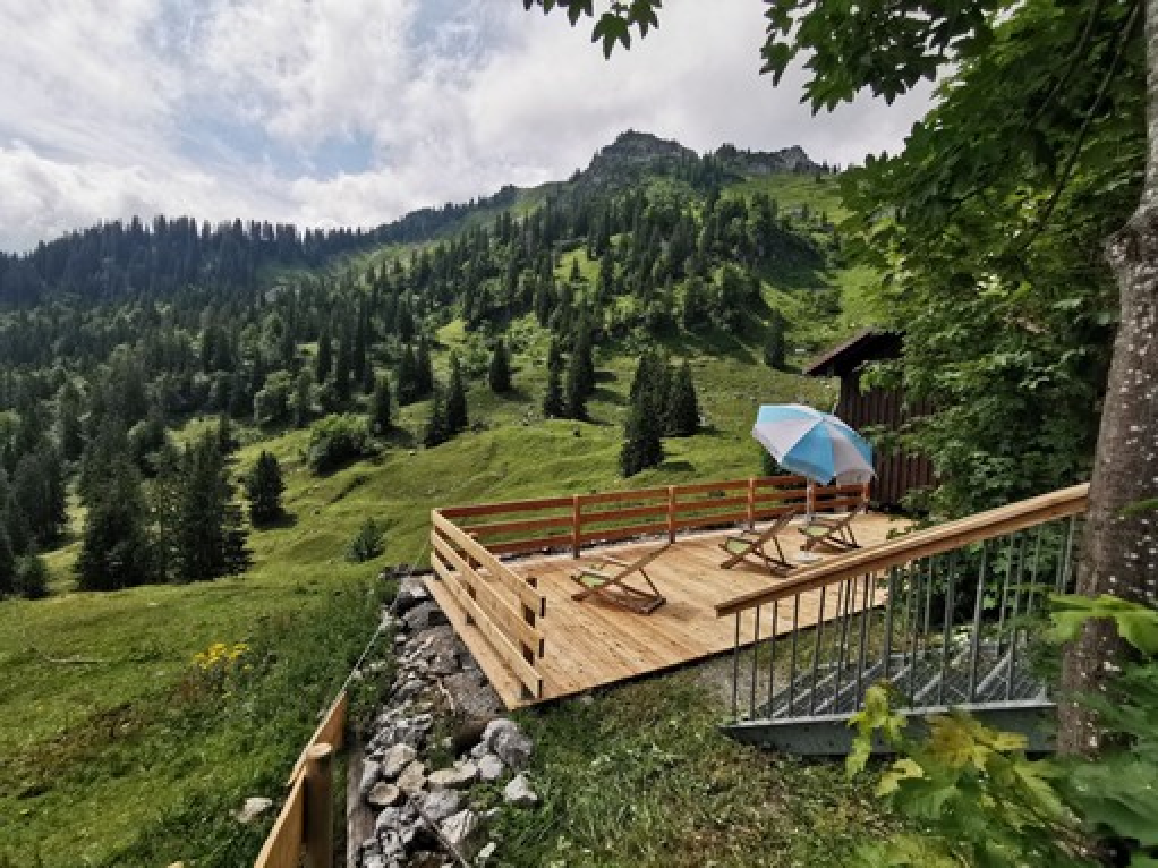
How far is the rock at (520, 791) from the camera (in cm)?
516.4
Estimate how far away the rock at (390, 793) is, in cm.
581.6
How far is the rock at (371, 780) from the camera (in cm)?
613.7
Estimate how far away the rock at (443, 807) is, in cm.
537.1
